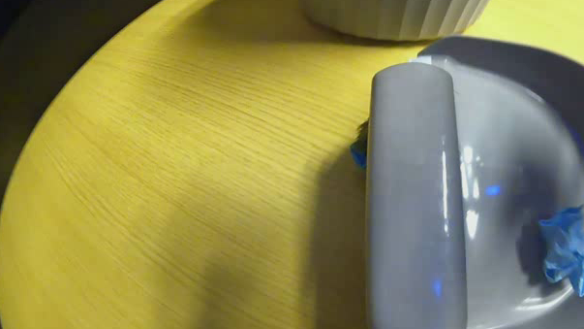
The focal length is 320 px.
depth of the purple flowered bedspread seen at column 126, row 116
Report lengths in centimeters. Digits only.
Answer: No purple flowered bedspread in view.
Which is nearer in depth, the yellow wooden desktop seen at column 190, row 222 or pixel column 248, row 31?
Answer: yellow wooden desktop seen at column 190, row 222
